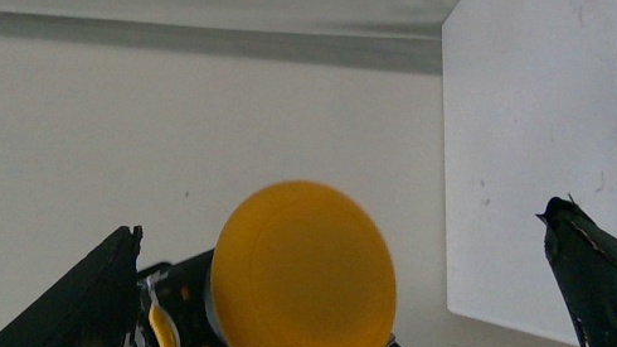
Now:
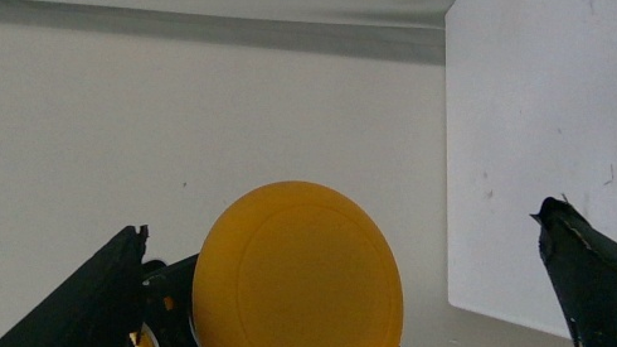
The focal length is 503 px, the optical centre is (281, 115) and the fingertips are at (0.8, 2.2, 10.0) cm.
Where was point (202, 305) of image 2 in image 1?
[220, 288]
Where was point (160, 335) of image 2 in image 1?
[178, 321]
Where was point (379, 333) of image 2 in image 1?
[375, 313]
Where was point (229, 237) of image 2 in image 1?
[243, 228]
